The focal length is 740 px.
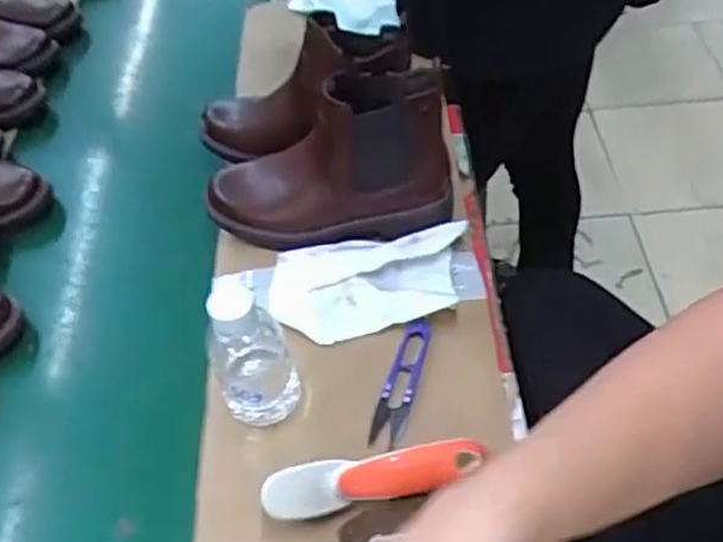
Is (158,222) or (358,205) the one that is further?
(158,222)

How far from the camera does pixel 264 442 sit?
1.931ft

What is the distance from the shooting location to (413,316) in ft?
2.14

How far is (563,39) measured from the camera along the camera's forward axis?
2.880ft

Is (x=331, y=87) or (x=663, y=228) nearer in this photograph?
(x=331, y=87)

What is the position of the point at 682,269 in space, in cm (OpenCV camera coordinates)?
(64.9, -0.4, 149.3)

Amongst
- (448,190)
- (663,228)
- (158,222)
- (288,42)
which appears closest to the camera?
(448,190)

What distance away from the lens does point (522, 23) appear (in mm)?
838

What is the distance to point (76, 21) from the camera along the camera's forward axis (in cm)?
105.4

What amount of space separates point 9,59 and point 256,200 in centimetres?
53.8

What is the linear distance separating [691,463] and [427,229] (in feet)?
1.24

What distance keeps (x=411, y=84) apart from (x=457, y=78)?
225 mm

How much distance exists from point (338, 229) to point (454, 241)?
109mm

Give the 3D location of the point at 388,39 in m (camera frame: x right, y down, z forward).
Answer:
(0.025, -0.215, 0.688)

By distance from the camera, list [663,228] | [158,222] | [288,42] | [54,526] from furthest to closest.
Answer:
[663,228] → [288,42] → [158,222] → [54,526]

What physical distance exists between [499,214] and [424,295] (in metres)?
1.04

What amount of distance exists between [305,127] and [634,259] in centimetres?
106.9

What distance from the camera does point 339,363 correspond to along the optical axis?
0.64 meters

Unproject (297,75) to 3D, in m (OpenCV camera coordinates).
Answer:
(-0.065, -0.196, 0.745)

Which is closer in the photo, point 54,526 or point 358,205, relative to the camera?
point 54,526

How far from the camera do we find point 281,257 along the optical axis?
2.249 feet

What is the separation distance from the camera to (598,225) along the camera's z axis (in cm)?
159.2

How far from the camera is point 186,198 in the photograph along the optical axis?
75.4 cm
